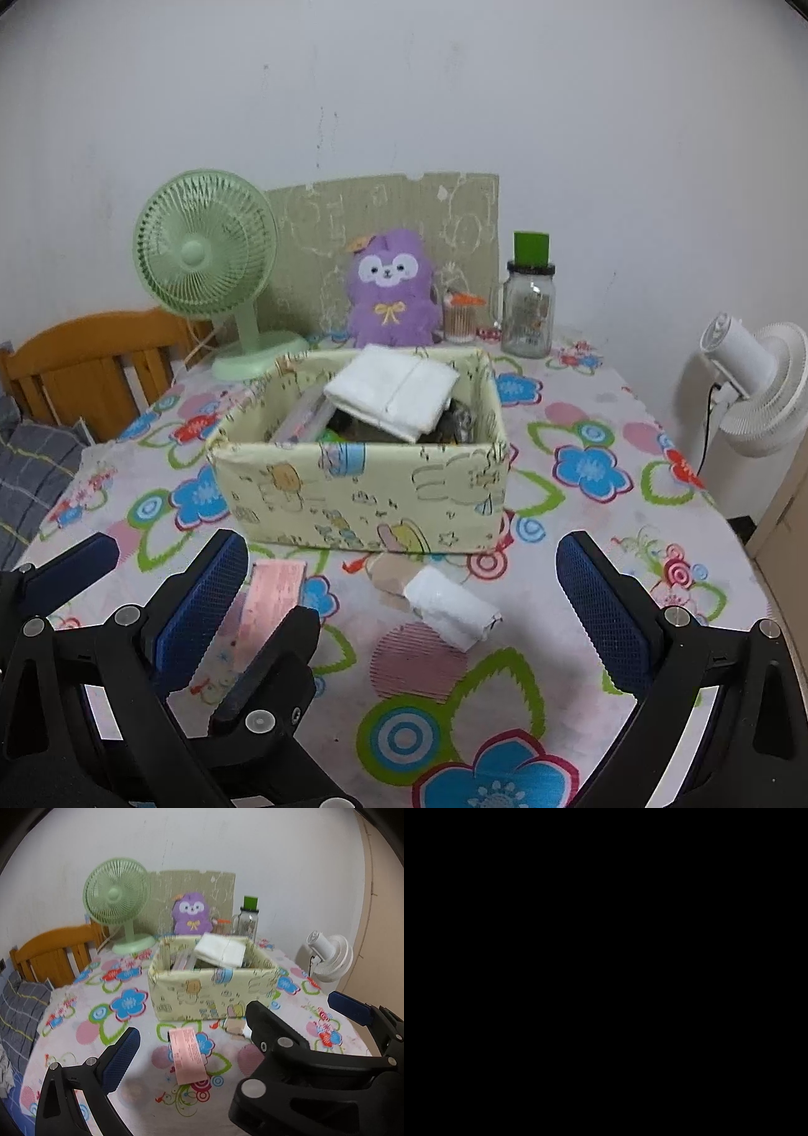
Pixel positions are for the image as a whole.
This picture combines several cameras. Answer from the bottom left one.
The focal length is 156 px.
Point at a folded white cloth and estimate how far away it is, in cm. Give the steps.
Location: (222, 952)
Edge pixels: (195, 945), (244, 956)
Span in the image = sqrt((244 - 195)^2 + (956 - 945)^2) = 50 px
Real span ≈ 9.0 cm
Distance = focal length * real span / span in the image = 156 * 9.0 / 50 = 28.1 cm
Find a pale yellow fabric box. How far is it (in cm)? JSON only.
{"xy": [212, 995], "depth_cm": 22.1}
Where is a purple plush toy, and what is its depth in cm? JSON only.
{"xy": [191, 914], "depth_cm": 50.9}
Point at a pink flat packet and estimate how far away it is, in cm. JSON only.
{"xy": [188, 1055], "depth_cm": 19.7}
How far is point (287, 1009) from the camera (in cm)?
28.4
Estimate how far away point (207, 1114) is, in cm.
13.5
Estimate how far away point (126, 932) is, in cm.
49.3
